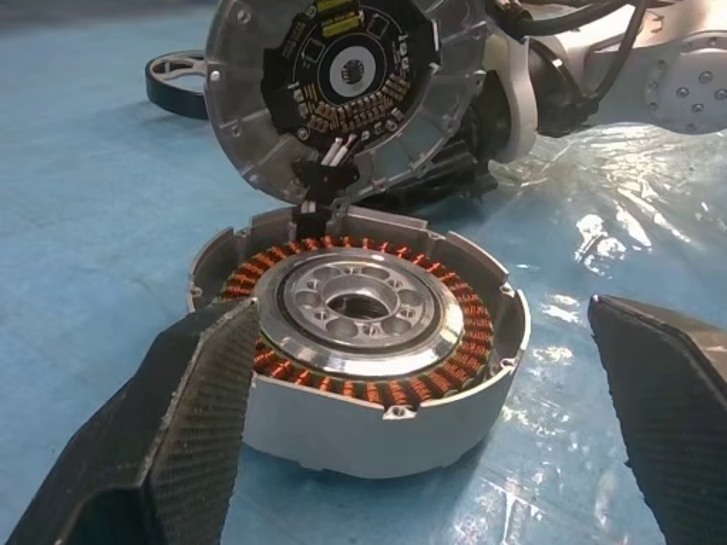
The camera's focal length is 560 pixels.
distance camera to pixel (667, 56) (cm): 26.1
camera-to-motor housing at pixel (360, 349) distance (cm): 14.2
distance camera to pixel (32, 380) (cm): 16.2
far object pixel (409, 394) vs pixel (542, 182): pixel (542, 182)
